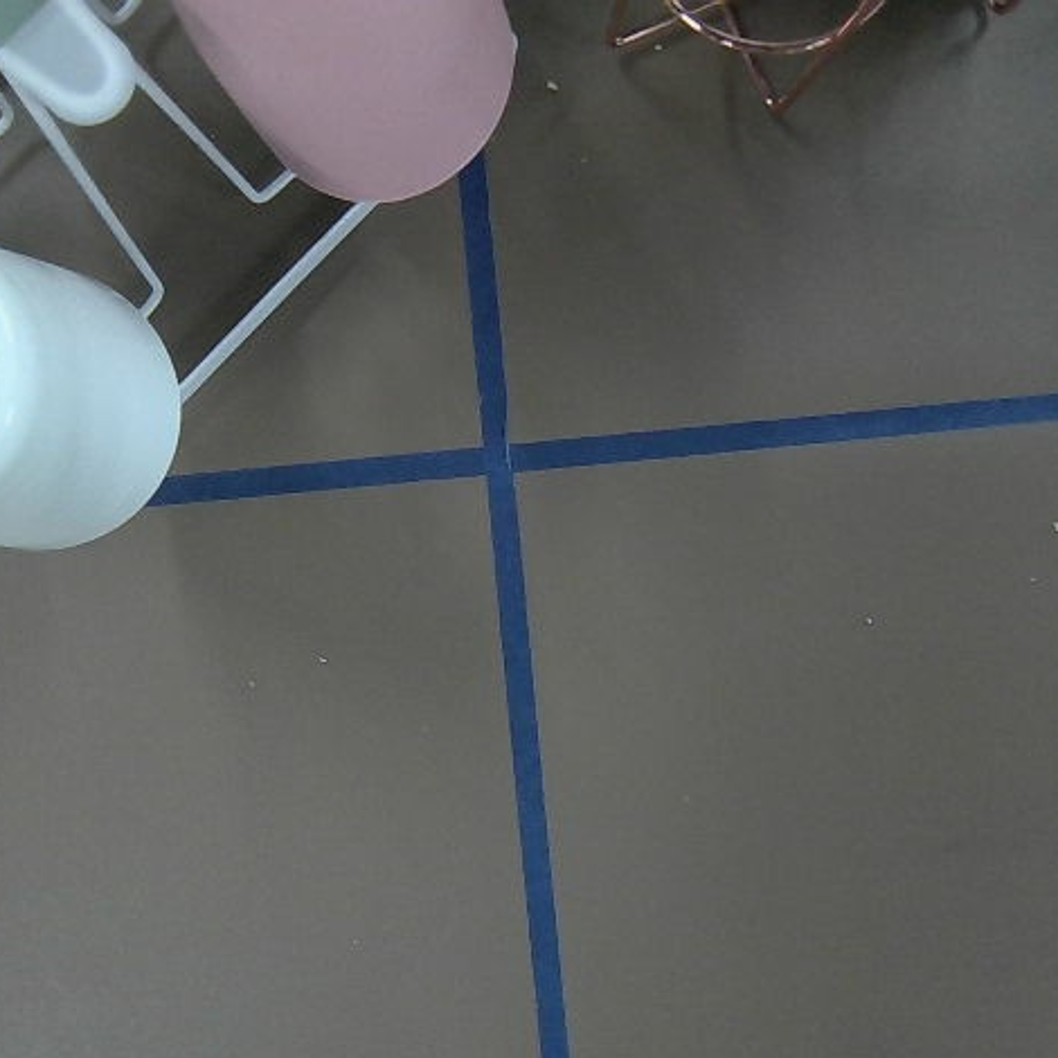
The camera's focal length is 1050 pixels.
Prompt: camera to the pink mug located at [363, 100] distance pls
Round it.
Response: 10 inches

